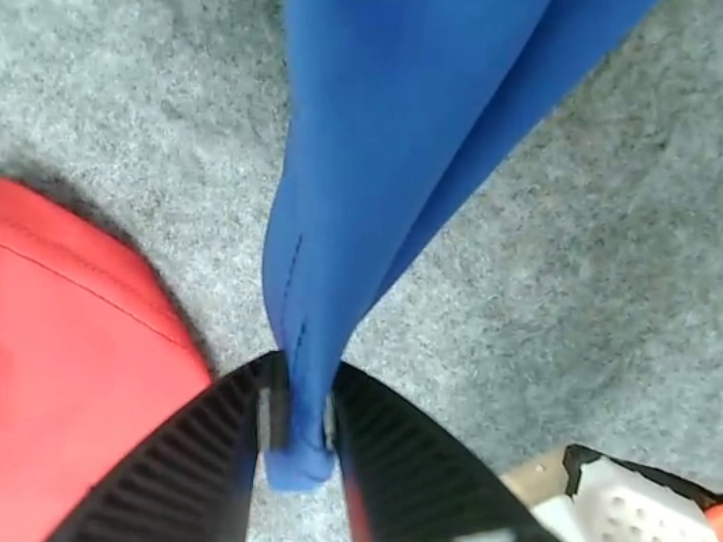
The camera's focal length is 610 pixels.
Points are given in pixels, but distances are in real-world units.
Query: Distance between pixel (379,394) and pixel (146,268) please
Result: 9.8 centimeters
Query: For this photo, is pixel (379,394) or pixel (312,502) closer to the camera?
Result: Pixel (379,394)
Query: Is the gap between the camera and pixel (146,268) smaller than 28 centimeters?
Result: Yes
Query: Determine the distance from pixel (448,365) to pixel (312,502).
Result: 7.6 centimeters
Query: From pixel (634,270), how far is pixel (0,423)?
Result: 20.6 centimeters
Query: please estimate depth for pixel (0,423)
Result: 18.5 centimeters
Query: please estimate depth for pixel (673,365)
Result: 22.0 centimeters
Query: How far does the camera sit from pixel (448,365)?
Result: 21.2 centimeters
